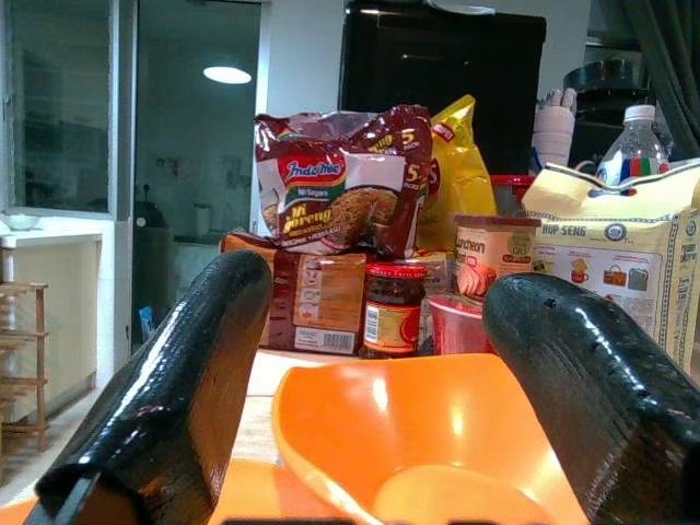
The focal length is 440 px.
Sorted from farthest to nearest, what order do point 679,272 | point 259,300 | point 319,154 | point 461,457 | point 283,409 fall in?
1. point 319,154
2. point 679,272
3. point 461,457
4. point 283,409
5. point 259,300

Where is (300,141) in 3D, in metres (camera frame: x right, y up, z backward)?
(-0.053, 0.126, -0.483)

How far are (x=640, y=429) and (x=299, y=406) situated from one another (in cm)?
20.1

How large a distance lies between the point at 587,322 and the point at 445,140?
0.460m

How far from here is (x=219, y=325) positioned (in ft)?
0.225

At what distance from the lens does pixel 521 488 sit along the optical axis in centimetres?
24.1

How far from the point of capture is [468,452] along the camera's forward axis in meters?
0.269

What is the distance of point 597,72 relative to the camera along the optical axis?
3.122ft

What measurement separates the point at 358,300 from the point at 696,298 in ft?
1.053

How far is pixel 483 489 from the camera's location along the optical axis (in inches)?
9.63

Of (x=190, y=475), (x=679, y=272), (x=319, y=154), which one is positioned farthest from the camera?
(x=319, y=154)

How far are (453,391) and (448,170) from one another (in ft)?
0.914

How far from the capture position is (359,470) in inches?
9.51

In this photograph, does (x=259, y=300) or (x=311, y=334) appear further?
(x=311, y=334)

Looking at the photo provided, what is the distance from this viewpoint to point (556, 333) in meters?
0.075

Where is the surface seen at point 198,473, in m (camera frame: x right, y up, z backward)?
(-0.021, -0.030, -0.062)

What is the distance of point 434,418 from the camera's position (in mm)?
284

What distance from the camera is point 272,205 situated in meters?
0.507

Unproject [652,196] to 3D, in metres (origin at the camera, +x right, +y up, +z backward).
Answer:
(0.287, 0.057, -0.416)

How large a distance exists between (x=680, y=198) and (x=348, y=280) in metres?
0.315

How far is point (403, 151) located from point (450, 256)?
127 millimetres

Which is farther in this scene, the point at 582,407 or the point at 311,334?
the point at 311,334
